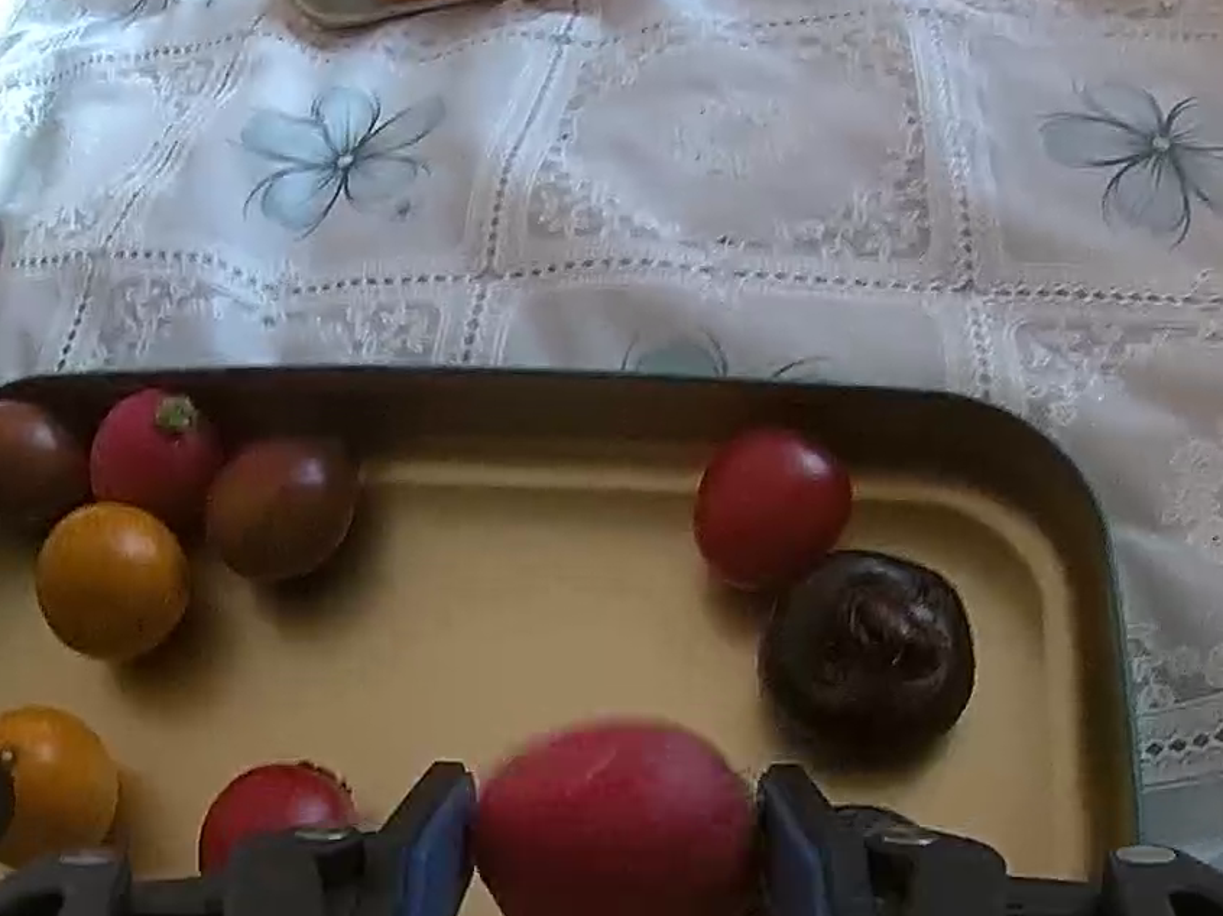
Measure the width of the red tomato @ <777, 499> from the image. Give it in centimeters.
About 3.2cm.
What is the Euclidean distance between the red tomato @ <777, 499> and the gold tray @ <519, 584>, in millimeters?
I get 65mm.
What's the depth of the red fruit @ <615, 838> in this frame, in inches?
Somewhere near 4.6in.
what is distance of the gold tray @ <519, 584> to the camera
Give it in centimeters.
Its depth is about 25.2cm.
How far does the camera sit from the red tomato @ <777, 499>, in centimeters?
Around 22.9cm.
